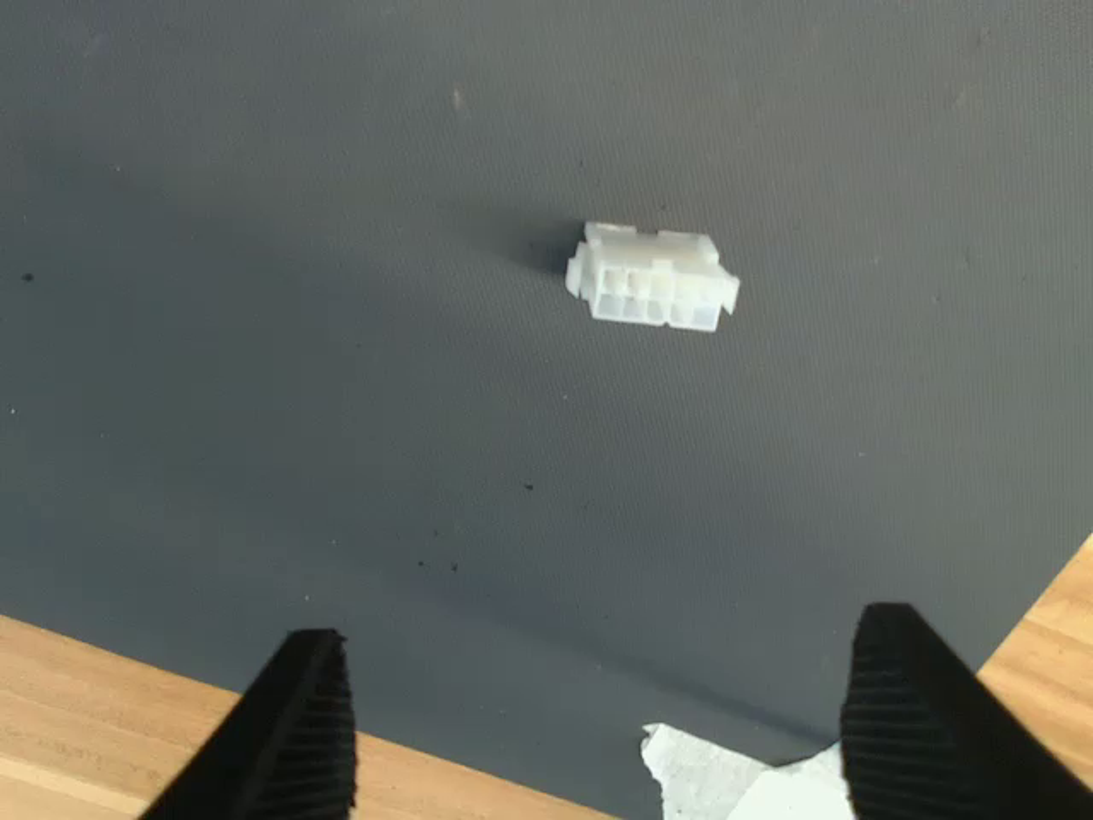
1. In the real world, how wide is the white terminal? Roughly is fine.
3 cm
2. Tell me how far into the scene the white terminal sits, measured from the camera. Roughly is fine.
18 cm
